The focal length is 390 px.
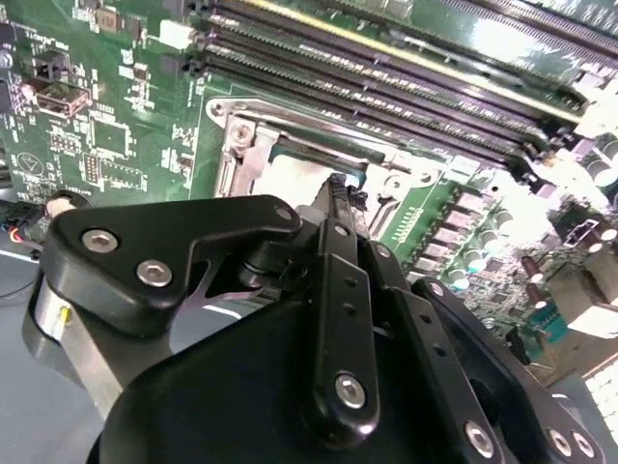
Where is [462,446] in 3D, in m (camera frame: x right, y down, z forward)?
(0.025, 0.035, 0.061)

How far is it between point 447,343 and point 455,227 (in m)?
0.105

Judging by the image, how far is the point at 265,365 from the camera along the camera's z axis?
69mm

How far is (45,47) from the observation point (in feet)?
0.488

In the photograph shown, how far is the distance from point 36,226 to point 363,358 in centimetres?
21.4

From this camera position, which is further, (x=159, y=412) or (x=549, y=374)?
(x=549, y=374)

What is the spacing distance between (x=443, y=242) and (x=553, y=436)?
0.116 meters

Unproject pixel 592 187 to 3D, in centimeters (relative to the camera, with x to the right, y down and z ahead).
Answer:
(12.5, -1.9, 16.6)

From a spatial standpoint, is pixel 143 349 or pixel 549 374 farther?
pixel 549 374

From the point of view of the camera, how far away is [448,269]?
8.01 inches

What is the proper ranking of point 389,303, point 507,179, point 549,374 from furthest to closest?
point 549,374 > point 507,179 > point 389,303

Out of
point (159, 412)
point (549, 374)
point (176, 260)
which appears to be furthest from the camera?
point (549, 374)

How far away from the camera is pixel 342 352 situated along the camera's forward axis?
6.9cm

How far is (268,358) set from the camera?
70 millimetres

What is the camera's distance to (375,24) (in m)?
0.132

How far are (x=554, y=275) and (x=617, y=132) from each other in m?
0.078

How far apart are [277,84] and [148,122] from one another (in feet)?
0.199

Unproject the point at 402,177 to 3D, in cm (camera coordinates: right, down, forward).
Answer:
(4.1, -2.3, 16.7)

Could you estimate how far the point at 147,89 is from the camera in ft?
0.511

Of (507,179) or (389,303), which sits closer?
(389,303)

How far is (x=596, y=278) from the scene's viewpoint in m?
0.181

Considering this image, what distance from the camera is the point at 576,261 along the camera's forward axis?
0.631 ft
